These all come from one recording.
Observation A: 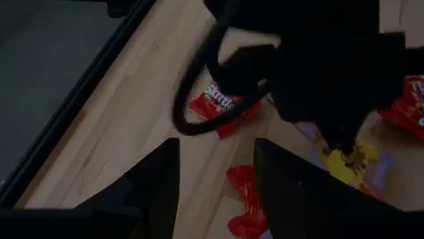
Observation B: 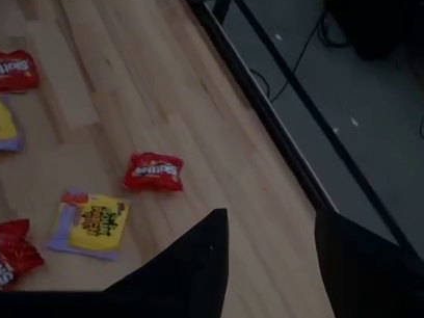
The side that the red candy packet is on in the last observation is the left.
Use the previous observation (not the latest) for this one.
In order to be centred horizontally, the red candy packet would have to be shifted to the left.
